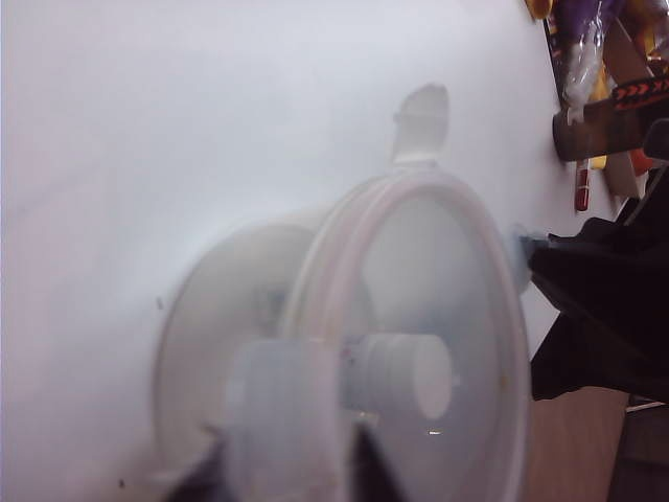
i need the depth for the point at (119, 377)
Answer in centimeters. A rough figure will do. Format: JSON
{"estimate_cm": 16}
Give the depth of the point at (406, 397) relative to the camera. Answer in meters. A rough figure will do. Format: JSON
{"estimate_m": 0.18}
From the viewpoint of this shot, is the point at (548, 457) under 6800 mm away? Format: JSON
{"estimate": true}
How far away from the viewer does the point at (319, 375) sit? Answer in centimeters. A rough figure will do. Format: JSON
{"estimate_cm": 12}
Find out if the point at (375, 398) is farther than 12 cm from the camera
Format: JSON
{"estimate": true}
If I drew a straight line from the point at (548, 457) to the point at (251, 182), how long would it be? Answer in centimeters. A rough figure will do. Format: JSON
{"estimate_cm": 311}
